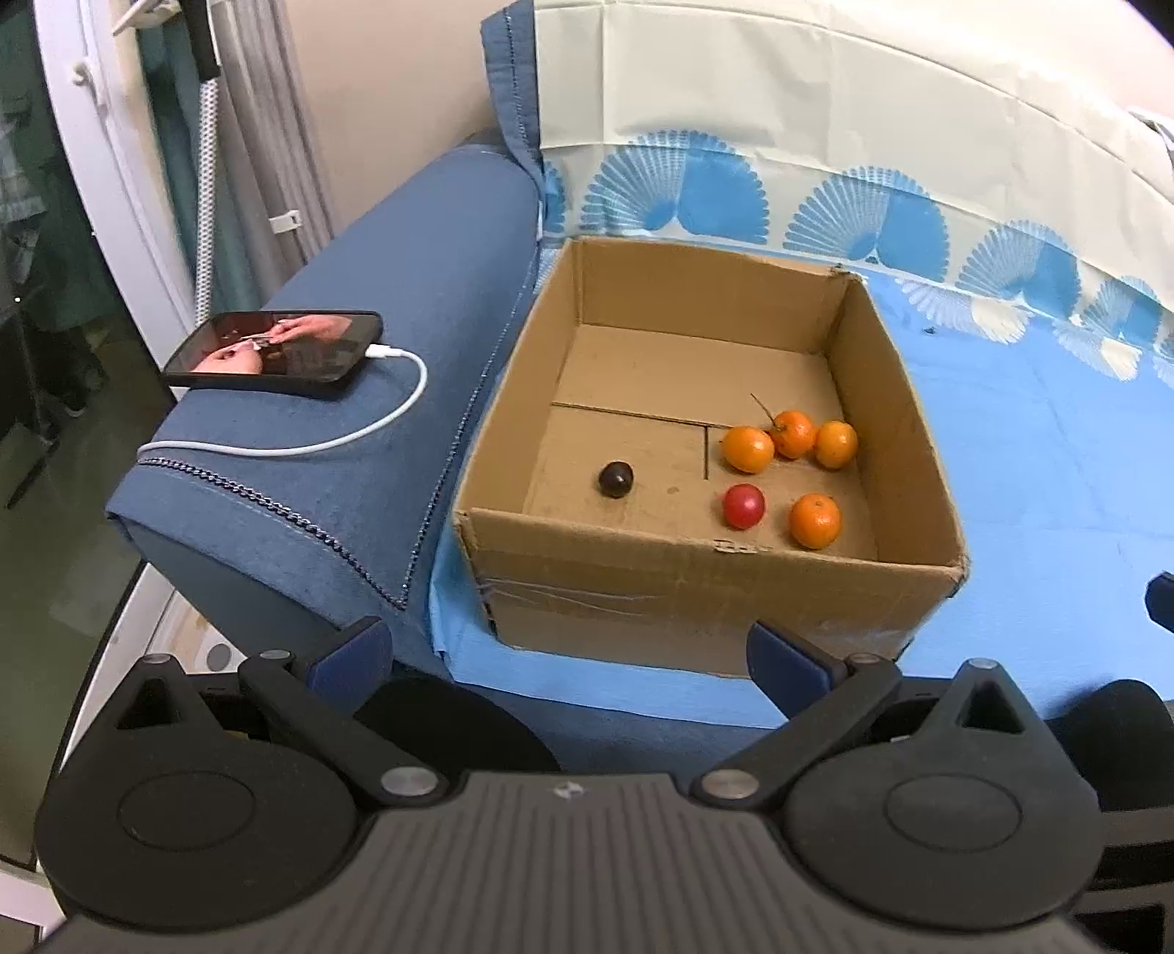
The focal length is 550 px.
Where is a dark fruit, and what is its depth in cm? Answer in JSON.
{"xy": [615, 479], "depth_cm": 39.1}
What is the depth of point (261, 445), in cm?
27.2
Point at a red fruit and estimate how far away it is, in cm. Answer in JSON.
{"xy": [742, 507], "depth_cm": 36.6}
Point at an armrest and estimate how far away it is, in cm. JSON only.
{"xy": [353, 453], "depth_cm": 29.7}
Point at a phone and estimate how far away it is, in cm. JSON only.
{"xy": [274, 353], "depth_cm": 30.7}
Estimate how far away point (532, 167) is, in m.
0.649
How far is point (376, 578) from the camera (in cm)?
30.4
